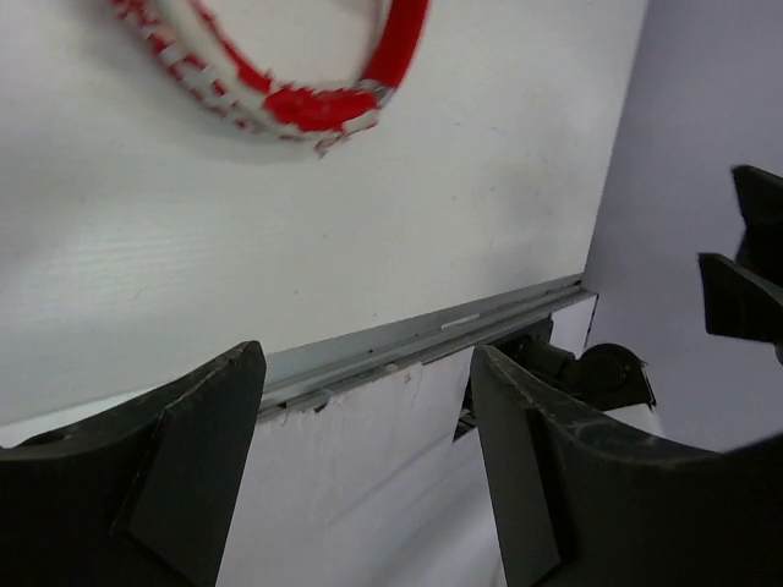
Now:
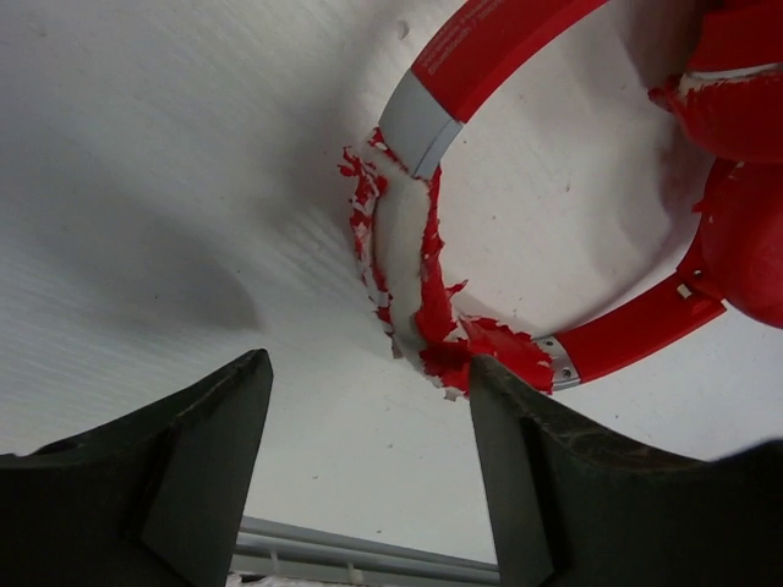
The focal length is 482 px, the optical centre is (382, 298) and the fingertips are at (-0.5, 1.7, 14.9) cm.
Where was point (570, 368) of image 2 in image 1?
[383, 87]
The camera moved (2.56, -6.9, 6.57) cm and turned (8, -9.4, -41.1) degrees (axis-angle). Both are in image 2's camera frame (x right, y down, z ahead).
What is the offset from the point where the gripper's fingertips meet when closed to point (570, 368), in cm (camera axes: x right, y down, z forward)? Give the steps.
Same point in image 1: (383, 87)
Lens distortion: small
With the camera's turn undone = (383, 87) rotated by (-8, 9.4, 41.1) degrees = (570, 230)
Shift in y = 230 - 368 = -138 px
Pixels from centre = 230 - 298 = -68 px
Depth = (focal length * move down - pixels from centre * move ahead) / shift = (482 * (-6.9) - (-68) * 6.57) / (-138) = (-3325.8 - (-446.76)) / (-138) = -2879.04 / (-138) = 20.9 cm
Right of the camera = (x - centre x) * depth / focal length = (570 - 382) * 20.9 / 482 = 8.2 cm
Down from the camera = (y - centre y) * depth / focal length = (368 - 298) * 20.9 / 482 = 3.0 cm
Offset = (right, down, depth) - fingertips = (8.2, 3.0, 20.9) - (-0.5, 1.7, 14.9) = (8.7, 1.3, 6.0) cm
Between the fingers? no
